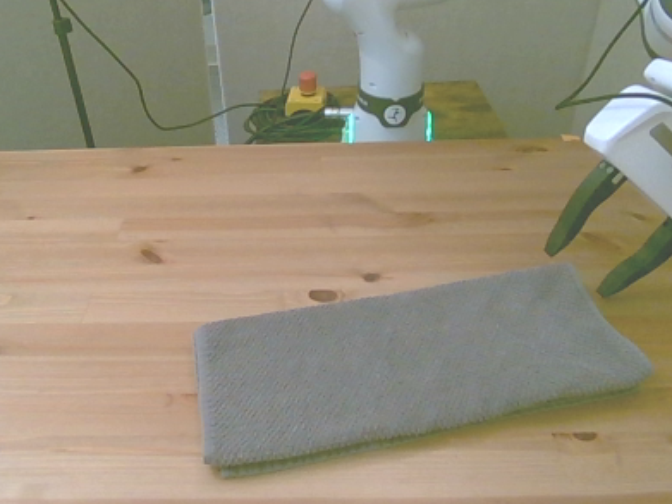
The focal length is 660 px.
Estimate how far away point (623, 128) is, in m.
0.580
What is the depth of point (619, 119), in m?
0.584
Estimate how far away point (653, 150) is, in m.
0.597
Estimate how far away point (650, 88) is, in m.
0.587
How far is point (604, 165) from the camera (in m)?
0.617
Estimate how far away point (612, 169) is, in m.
0.607
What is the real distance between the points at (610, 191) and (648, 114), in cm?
7.9
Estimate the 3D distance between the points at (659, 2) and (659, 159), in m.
0.146
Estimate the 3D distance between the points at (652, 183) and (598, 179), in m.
0.046
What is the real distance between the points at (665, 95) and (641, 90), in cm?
2.3
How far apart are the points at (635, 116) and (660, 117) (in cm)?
2.8
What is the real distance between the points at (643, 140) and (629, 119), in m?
0.029
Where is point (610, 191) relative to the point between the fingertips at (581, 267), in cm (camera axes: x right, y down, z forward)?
0.8, -7.5, -4.4
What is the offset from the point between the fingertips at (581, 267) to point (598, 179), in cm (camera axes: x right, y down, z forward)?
-0.2, -8.6, -4.1
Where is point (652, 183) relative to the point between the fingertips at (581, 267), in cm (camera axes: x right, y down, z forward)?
4.3, -8.3, -5.0
